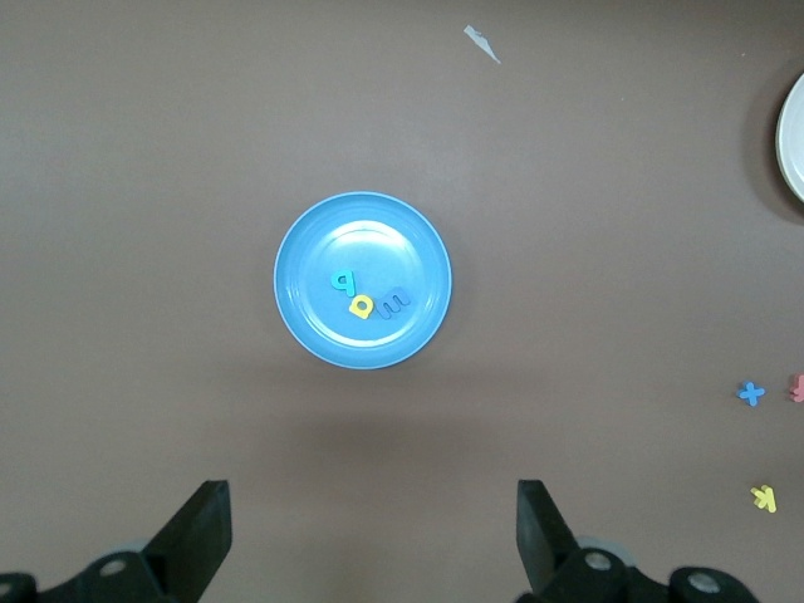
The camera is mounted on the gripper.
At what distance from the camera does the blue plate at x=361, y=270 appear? 56.0 cm
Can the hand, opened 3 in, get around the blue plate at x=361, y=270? no
